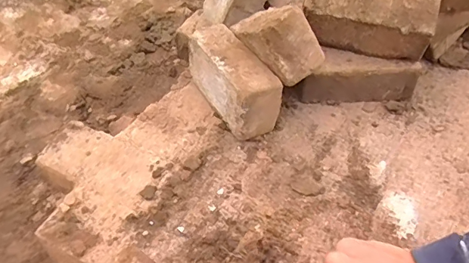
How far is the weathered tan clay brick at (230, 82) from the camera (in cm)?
79.6
